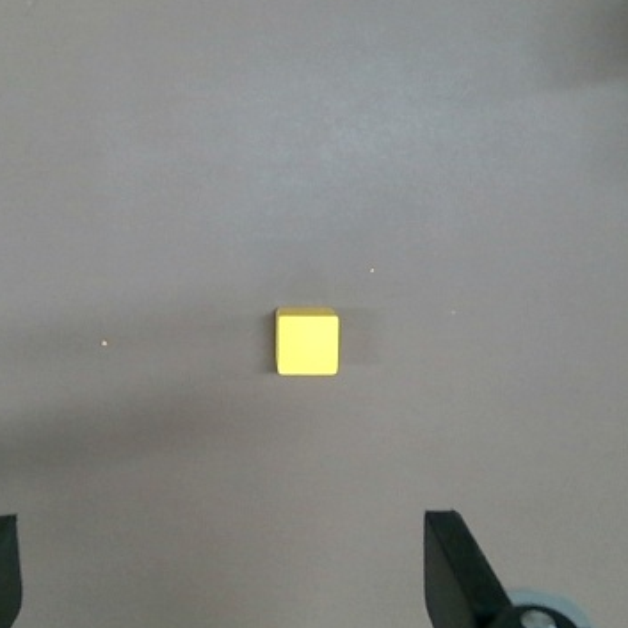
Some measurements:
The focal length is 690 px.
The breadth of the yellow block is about 2 in.
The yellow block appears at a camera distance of 23 in.
